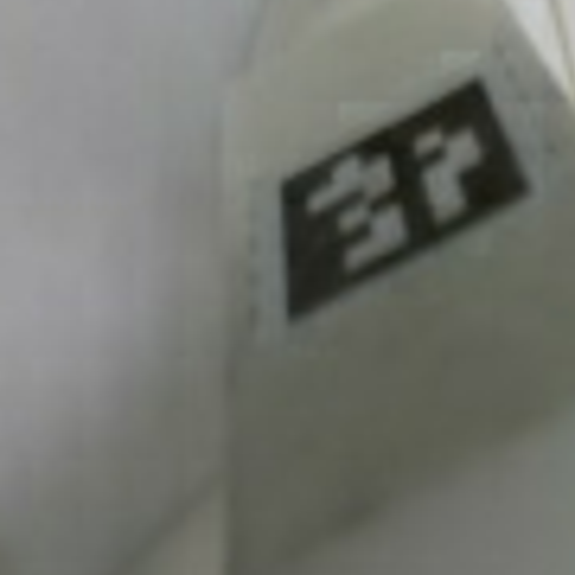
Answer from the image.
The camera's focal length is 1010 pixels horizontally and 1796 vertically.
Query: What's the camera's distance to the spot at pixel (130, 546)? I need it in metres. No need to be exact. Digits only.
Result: 0.17
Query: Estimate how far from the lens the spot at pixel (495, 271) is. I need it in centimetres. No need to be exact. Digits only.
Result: 7
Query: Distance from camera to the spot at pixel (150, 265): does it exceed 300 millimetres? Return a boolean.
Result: false
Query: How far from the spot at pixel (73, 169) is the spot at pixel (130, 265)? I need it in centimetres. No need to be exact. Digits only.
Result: 1
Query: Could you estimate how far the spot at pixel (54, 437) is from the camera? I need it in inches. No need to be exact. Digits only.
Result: 6
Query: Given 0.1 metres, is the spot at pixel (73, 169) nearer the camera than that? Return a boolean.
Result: false
